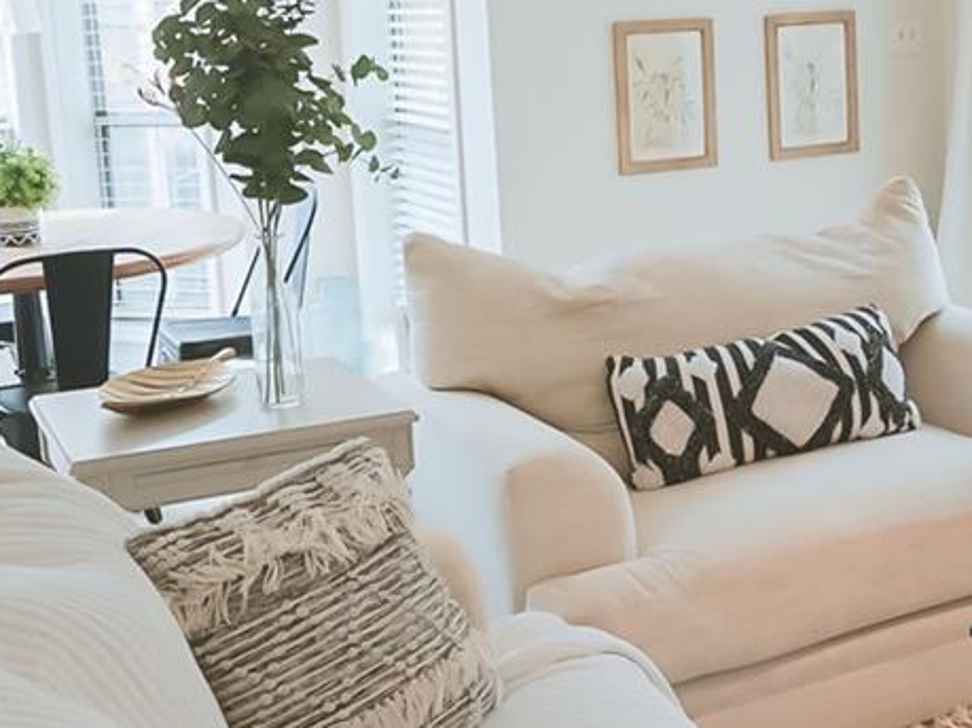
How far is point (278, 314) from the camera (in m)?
2.852
